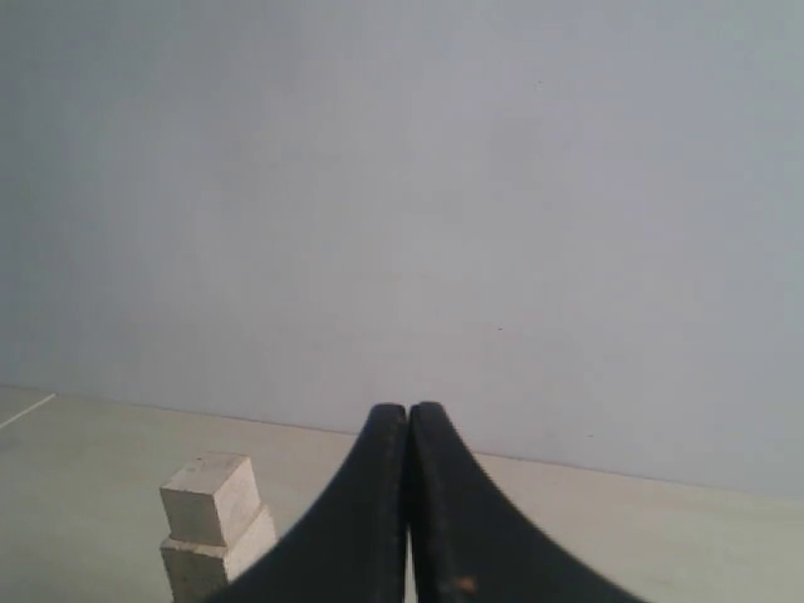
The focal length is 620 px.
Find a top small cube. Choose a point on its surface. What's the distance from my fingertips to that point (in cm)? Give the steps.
Where the fingertips would meet: pixel (407, 451), depth ≈ 12.0 cm
Top small cube: pixel (210, 496), depth ≈ 36.2 cm
Ahead = object depth - fingertip depth = 36.2 - 12.0 = 24.2 cm
Right of the fingertips ≈ -11.1 cm
Down from the fingertips ≈ 9.4 cm
Distance = sqrt(ahead^2 + right^2 + down^2) = sqrt(24.2^2 + (-11.1)^2 + 9.4^2) = 28.2 cm
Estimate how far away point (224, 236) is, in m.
0.753
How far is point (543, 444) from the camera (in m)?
0.708
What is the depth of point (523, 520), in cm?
7.6
